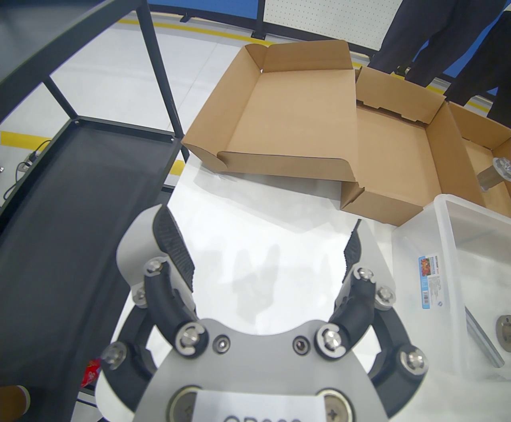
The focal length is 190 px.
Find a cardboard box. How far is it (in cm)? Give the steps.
Location: (281, 112)
Edges: (207, 101), (356, 111)
Apparent size = √((356 − 207)² + (111 − 101)²) = 149 px
True size ≈ 24.6 cm
Distance from the camera = focal length × true size ÷ apparent size = 190 × 24.6 ÷ 149 = 31.4 cm
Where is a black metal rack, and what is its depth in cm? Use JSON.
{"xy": [64, 221], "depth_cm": 42.9}
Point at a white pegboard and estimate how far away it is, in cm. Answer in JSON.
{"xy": [362, 22], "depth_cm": 130.8}
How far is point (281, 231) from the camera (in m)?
0.28
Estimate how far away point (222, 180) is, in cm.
31.4
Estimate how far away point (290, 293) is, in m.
0.25
